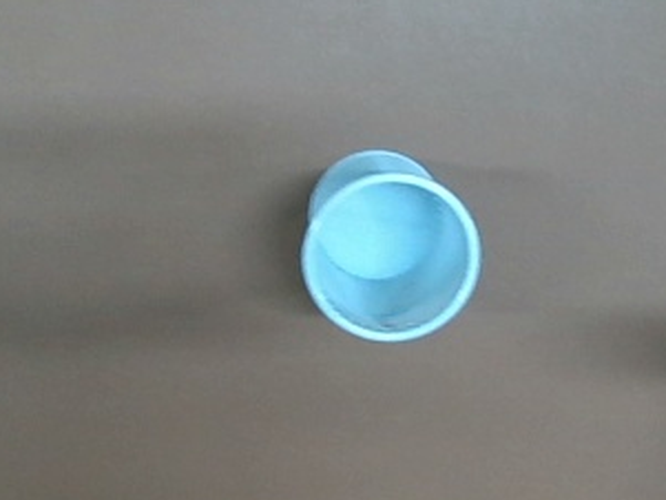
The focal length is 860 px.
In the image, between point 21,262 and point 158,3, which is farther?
point 21,262

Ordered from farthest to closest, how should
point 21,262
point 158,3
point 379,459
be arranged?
point 379,459
point 21,262
point 158,3

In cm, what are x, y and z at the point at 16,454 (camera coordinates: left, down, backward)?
(21.3, 13.8, -56.6)

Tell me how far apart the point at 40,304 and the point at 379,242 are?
8.57 inches

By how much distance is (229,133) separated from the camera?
0.520 meters

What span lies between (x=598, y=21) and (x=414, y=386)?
0.822 feet

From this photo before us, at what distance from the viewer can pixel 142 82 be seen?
0.512 m

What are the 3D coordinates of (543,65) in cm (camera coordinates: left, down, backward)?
(-12.4, -10.9, -51.5)

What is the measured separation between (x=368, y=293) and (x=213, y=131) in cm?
13.4

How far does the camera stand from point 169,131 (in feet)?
1.703

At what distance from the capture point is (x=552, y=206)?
53.5 cm

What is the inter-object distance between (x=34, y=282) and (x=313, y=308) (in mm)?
176

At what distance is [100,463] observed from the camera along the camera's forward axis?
56.9 cm

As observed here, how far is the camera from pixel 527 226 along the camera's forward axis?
1.764 ft

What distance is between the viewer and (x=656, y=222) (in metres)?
0.539

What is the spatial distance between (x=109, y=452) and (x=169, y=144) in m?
0.211

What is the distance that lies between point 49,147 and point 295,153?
0.148 m

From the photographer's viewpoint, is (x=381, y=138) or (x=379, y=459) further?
(x=379, y=459)

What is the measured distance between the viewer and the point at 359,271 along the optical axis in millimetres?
536

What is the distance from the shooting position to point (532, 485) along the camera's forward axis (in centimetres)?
58.0

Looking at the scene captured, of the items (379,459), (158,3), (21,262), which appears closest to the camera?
(158,3)

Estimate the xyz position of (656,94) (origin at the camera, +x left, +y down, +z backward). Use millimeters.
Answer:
(-194, -93, -520)
